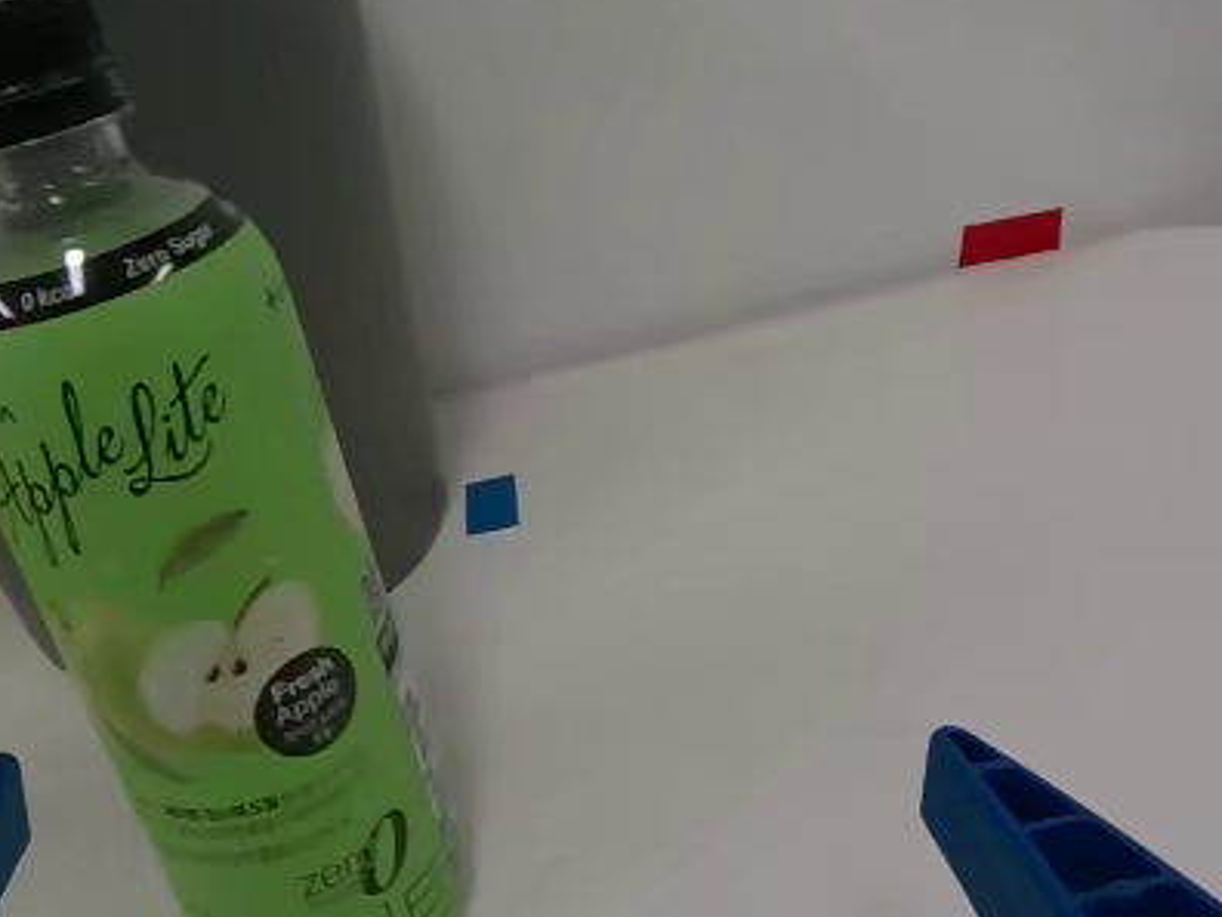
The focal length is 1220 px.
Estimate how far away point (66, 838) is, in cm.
32.7
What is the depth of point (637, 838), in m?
0.281
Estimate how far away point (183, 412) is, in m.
0.196
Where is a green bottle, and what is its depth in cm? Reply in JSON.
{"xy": [143, 406], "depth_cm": 19.3}
